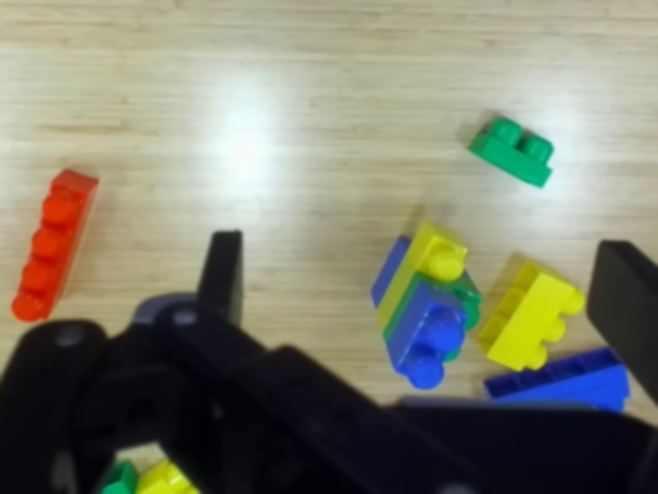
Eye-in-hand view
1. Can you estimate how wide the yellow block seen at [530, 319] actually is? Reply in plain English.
Best guess: 6.1 centimeters.
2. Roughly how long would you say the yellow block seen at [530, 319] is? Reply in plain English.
About 9.8 centimeters, I think.
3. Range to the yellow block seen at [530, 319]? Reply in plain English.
Roughly 58.2 centimeters.
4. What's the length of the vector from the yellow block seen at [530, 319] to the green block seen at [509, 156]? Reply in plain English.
About 15.7 centimeters apart.
